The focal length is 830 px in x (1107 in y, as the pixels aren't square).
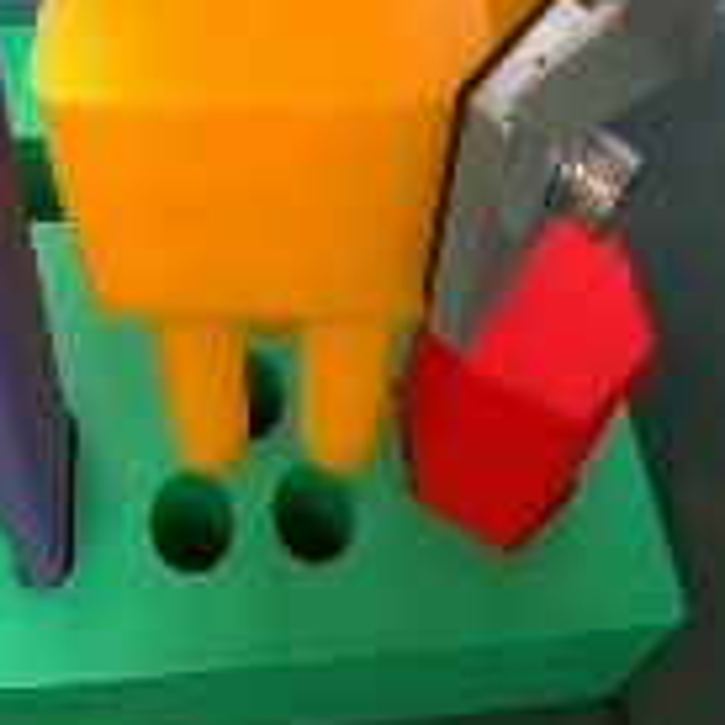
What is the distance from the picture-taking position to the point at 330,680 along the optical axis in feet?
0.70

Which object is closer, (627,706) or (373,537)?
(373,537)

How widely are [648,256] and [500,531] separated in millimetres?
119

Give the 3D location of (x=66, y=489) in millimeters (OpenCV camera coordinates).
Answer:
(-74, 24, 203)

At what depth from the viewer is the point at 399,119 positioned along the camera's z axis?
0.12m

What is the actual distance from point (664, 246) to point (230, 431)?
170 millimetres

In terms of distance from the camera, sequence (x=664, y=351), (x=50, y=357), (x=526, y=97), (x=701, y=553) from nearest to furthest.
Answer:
(x=526, y=97) < (x=50, y=357) < (x=701, y=553) < (x=664, y=351)

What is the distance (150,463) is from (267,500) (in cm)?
3.2

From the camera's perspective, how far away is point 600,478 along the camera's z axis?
0.782 ft

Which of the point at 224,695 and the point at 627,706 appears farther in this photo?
the point at 627,706

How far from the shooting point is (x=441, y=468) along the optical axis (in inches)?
8.30

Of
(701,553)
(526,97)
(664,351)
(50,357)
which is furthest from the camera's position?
(664,351)

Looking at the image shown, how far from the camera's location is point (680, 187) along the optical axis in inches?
11.63

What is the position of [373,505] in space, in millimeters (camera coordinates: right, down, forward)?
(2, 28, 223)

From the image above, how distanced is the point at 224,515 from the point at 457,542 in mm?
63

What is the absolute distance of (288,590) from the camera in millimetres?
209

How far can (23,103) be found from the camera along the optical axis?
260 millimetres

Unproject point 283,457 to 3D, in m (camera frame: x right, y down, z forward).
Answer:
(-0.022, 0.019, 0.223)

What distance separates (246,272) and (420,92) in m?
0.04

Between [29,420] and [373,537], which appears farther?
[373,537]

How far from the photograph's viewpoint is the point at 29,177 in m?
0.27

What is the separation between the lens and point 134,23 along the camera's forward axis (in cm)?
11.6

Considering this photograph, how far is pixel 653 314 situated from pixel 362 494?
12.5cm
